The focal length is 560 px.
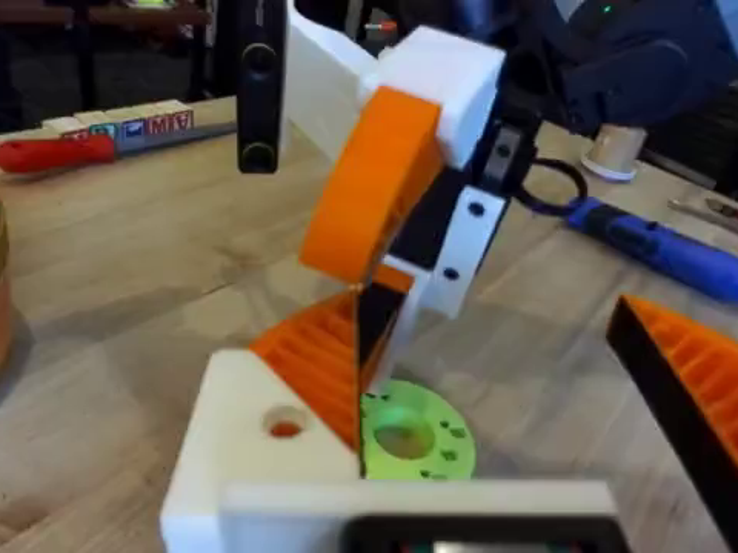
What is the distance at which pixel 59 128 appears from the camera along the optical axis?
20.91 inches

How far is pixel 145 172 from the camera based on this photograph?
21.75 inches

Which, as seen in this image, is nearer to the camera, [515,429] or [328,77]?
[328,77]

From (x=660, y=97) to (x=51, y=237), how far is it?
1.418 ft

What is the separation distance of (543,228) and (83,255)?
469mm

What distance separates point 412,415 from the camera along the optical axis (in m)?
0.351

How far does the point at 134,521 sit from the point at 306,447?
22.3 cm

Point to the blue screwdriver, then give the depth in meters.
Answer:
(668, 252), 0.588 meters

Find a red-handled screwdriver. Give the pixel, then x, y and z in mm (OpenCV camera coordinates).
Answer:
(51, 151), at (-288, -114, 502)

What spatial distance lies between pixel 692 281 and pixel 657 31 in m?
0.397

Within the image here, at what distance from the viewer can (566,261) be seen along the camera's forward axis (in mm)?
587

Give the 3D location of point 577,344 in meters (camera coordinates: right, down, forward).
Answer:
(0.175, 0.057, 0.474)

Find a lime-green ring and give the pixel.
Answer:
(405, 438)

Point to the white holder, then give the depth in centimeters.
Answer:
[259,438], 10.5 centimeters

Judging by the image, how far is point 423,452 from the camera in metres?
0.337

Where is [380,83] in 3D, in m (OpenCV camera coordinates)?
(0.003, -0.056, 0.164)

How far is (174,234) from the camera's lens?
1.577 feet

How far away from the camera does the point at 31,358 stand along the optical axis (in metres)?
0.342

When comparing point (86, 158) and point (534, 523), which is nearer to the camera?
point (534, 523)

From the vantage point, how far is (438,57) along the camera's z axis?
0.585 feet

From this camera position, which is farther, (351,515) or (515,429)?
(515,429)
